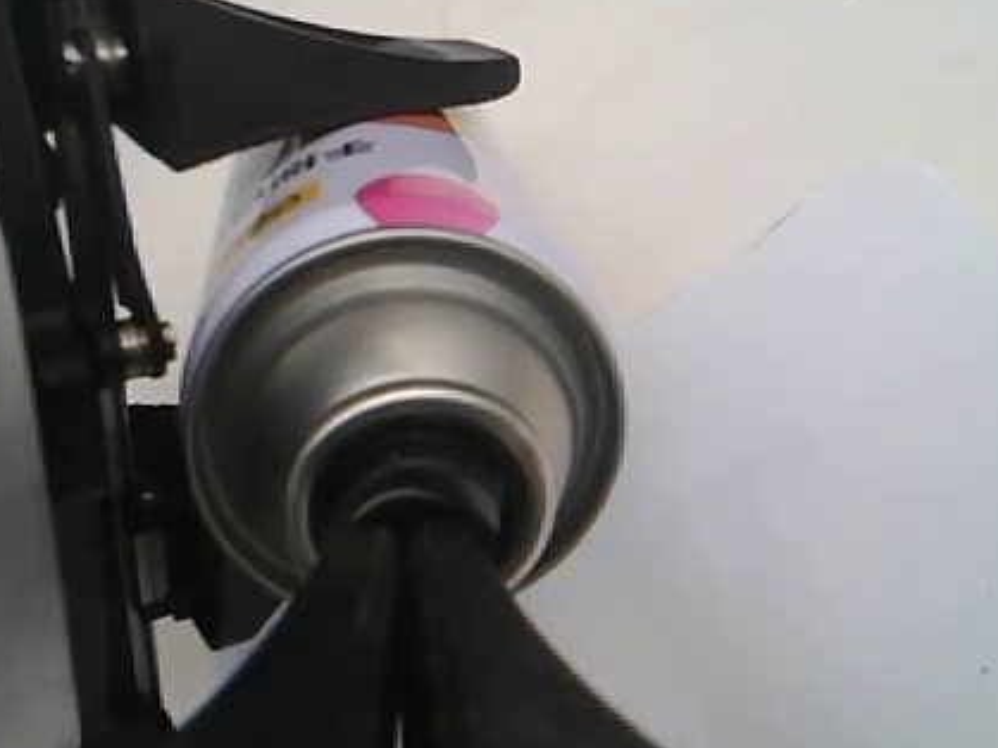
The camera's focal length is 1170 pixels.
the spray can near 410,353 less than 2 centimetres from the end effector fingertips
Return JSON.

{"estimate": false}

